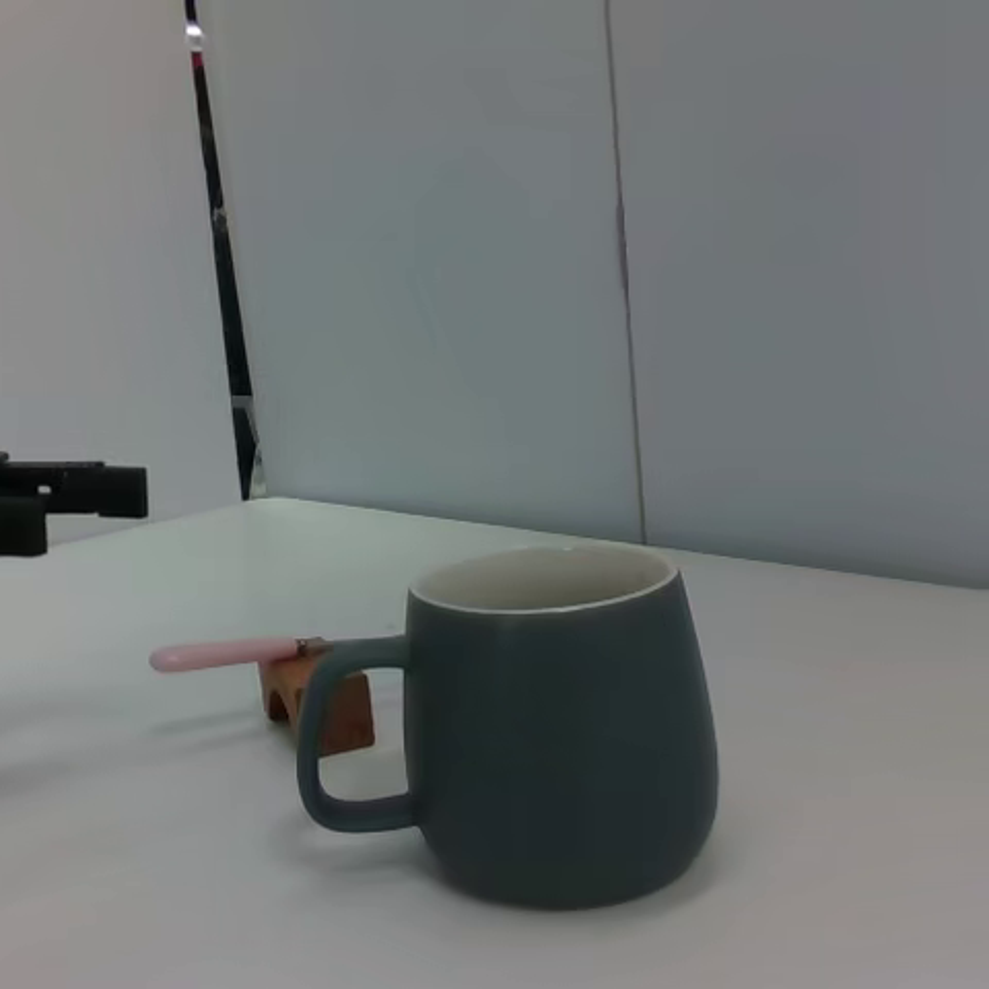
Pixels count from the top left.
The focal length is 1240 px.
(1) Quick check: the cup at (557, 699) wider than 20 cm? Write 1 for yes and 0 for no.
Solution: 0
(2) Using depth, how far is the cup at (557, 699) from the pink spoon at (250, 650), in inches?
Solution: My estimate is 7.7 in.
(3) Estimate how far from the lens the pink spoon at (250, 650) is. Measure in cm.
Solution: Somewhere near 50.9 cm.
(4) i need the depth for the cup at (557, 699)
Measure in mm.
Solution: The cup at (557, 699) sits about 338 mm away.
